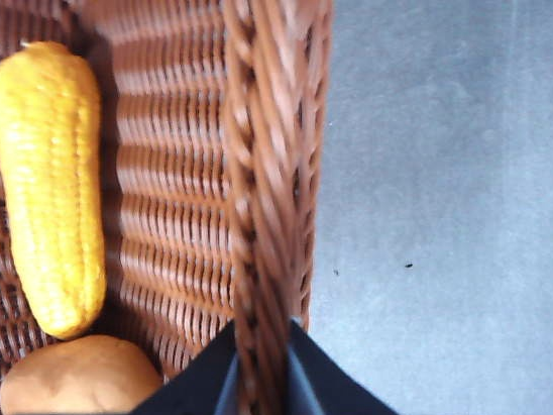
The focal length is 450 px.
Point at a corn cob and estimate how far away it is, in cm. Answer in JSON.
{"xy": [50, 182], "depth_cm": 19.4}
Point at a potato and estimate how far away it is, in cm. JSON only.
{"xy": [79, 377], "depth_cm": 19.2}
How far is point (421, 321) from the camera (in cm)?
32.8
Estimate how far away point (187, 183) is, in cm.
18.6
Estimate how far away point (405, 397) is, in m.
0.33
